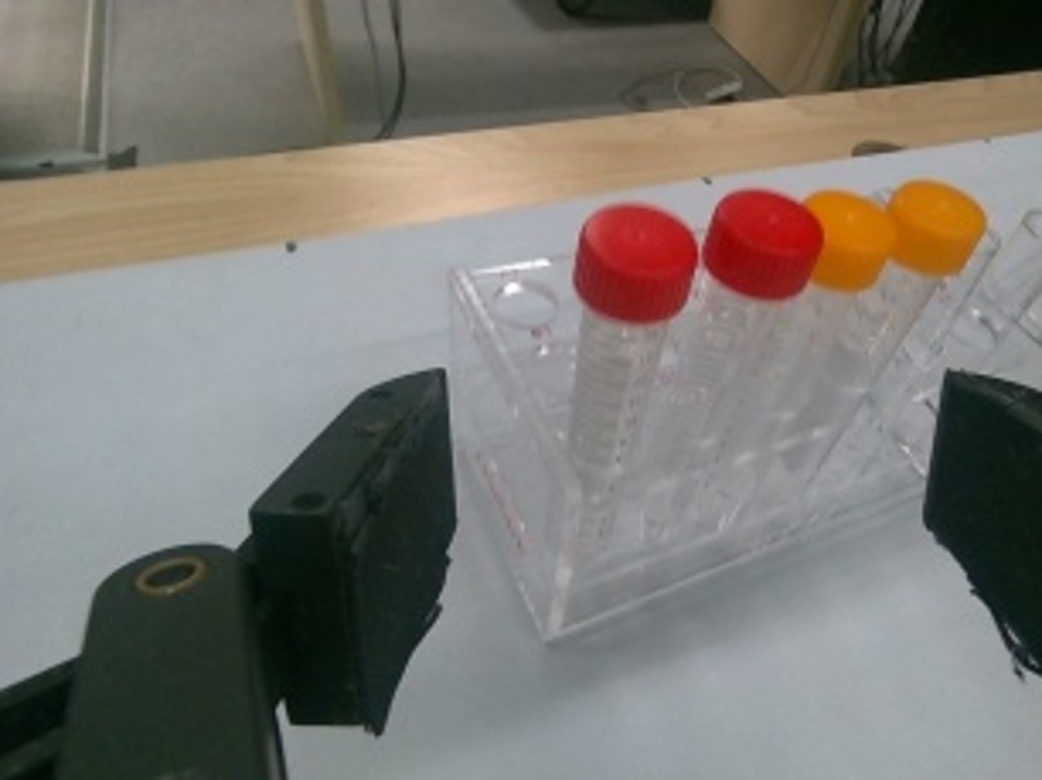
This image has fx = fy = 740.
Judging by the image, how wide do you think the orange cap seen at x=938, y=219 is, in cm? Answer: roughly 1.9 centimeters
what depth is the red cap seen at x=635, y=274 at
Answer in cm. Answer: roughly 13.8 centimeters
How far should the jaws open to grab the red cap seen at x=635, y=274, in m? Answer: roughly 0.023 meters
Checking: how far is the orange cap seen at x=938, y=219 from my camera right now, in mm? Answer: roughly 153 millimeters
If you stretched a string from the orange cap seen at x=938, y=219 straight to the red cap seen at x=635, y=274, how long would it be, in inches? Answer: roughly 2.6 inches
